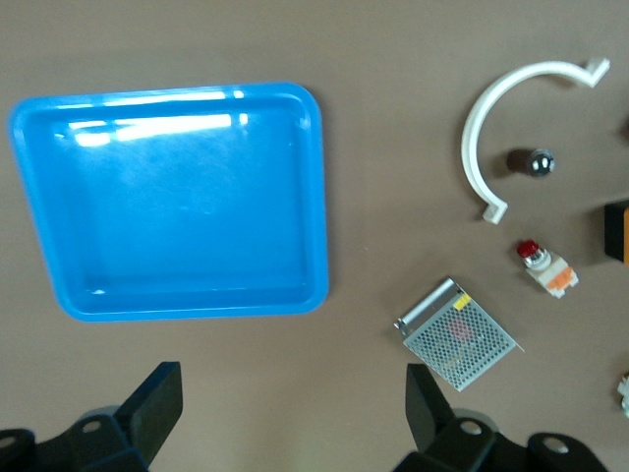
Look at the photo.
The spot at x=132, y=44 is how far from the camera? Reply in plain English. It's roughly 16.0 inches from the lens.
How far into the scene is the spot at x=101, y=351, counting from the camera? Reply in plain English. It's about 20.4 inches away.
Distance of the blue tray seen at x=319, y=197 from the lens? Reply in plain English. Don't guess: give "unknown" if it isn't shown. Looks like 16.8 inches.
